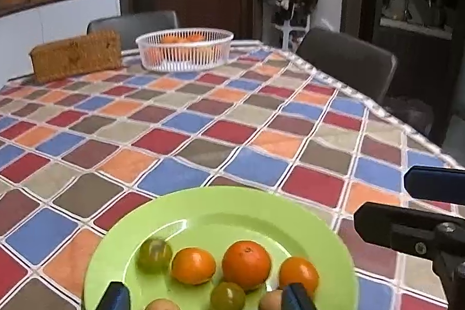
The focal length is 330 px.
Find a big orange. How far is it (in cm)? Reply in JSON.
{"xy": [246, 265], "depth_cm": 24.2}
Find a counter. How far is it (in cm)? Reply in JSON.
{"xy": [156, 141], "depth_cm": 47.1}
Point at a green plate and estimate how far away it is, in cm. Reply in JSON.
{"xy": [323, 265], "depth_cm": 26.2}
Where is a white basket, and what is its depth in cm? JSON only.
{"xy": [184, 49], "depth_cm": 74.0}
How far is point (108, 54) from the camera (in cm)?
80.2
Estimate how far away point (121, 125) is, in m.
0.522
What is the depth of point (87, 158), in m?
0.439
